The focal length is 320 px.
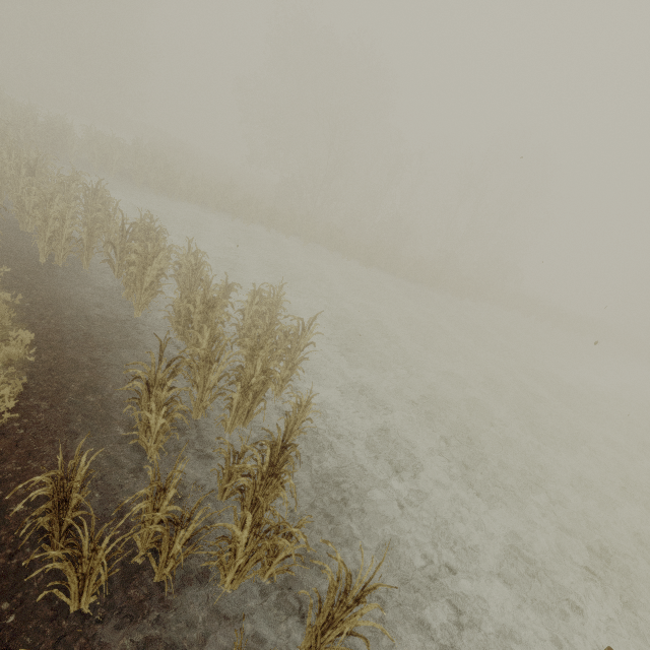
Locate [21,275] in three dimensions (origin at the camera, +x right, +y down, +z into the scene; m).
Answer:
(-7.46, -1.21, 8.00)

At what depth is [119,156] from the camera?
20406 millimetres

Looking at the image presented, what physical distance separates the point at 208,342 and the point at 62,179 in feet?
31.0

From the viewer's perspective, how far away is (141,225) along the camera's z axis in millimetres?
10164

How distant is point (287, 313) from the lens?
1225 centimetres

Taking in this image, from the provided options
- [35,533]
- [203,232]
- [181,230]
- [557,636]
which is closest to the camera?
[35,533]

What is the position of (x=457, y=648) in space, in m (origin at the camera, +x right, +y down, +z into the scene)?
(1.90, 4.65, 4.67)

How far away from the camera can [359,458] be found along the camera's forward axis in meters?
7.14

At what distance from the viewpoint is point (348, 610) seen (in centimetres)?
342

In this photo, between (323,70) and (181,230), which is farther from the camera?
(323,70)

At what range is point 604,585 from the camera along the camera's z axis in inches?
270

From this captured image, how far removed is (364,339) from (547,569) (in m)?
8.22

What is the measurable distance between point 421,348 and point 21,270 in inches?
541

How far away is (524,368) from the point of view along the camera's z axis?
17.7 m

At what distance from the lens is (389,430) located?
8453 mm

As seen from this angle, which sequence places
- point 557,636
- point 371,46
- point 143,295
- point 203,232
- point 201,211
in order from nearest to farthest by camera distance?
point 557,636
point 143,295
point 203,232
point 201,211
point 371,46

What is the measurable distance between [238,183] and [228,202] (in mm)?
10864

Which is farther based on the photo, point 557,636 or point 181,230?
point 181,230

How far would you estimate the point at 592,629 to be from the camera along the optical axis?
5840 mm

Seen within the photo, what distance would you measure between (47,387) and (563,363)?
2667 cm

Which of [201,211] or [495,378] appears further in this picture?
[201,211]
